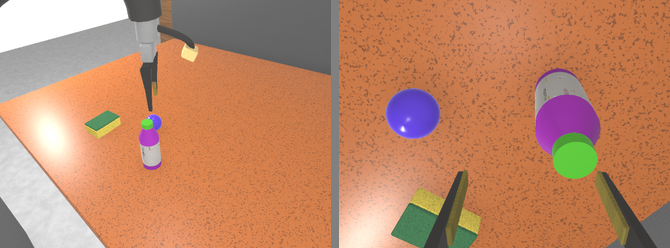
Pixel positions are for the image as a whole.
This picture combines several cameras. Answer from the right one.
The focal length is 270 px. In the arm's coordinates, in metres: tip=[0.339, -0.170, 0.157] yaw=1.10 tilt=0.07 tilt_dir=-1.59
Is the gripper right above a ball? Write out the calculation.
Ball: pixel (413, 113)
Where the gripper would land: (532, 78)
Offset right in the image ≈ -0.122 m
Offset up in the image ≈ -0.026 m
Image right, in the arm's axes = (cos(yaw), sin(yaw)) = (cos(1.10), sin(1.10)) = (0.454, 0.891)
Image up, in the arm's axes = (-sin(yaw), cos(yaw)) = (-0.891, 0.454)
Move = offset right * image right + offset up * image up = -0.122 * (0.454, 0.891) + (-0.026) * (-0.891, 0.454) = (-0.032, -0.121) m
New position = tip + move = (0.339, -0.170) + (-0.032, -0.121) = (0.307, -0.291) m
Distance to move = sqrt((-0.032)^2 + (-0.121)^2) = 0.125 m
Lined up (within 0.02 m)? 0.125 >= 0.02, so no
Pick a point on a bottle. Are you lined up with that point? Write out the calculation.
Bottle: pixel (566, 123)
Where the gripper would land: (532, 78)
Offset right in the image ≈ 0.024 m
Offset up in the image ≈ 0.001 m
Image right, in the arm's axes = (cos(yaw), sin(yaw)) = (cos(1.10), sin(1.10)) = (0.454, 0.891)
Image up, in the arm's axes = (-sin(yaw), cos(yaw)) = (-0.891, 0.454)
Move = offset right * image right + offset up * image up = 0.024 * (0.454, 0.891) + 0.001 * (-0.891, 0.454) = (0.010, 0.022) m
New position = tip + move = (0.339, -0.170) + (0.010, 0.022) = (0.349, -0.148) m
Distance to move = sqrt(0.010^2 + 0.022^2) = 0.024 m
Lined up (within 0.02 m)? 0.024 >= 0.02, so no
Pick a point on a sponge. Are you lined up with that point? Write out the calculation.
Sponge: pixel (424, 220)
Where the gripper would land: (532, 78)
Offset right in the image ≈ -0.136 m
Offset up in the image ≈ -0.188 m
Image right, in the arm's axes = (cos(yaw), sin(yaw)) = (cos(1.10), sin(1.10)) = (0.454, 0.891)
Image up, in the arm's axes = (-sin(yaw), cos(yaw)) = (-0.891, 0.454)
Move = offset right * image right + offset up * image up = -0.136 * (0.454, 0.891) + (-0.188) * (-0.891, 0.454) = (0.106, -0.207) m
New position = tip + move = (0.339, -0.170) + (0.106, -0.207) = (0.445, -0.377) m
Distance to move = sqrt(0.106^2 + (-0.207)^2) = 0.233 m
Lined up (within 0.02 m)? 0.233 >= 0.02, so no
